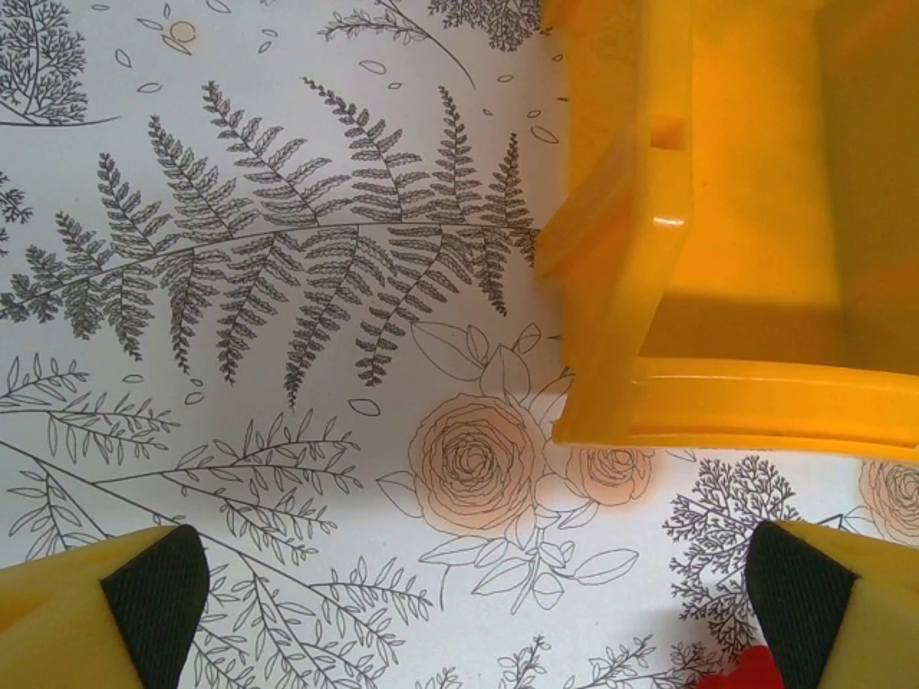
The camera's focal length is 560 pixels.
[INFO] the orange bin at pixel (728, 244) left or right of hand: Right
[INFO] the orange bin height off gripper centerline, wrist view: Up by 2.0 centimetres
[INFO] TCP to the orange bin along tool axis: 11.6 centimetres
